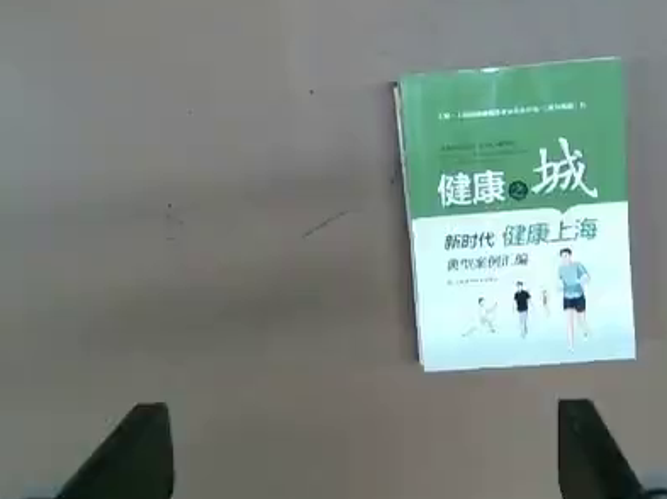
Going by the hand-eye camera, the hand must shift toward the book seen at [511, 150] up.
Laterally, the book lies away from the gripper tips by 8.9 centimeters to the right.
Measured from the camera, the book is 51.3 centimeters away.
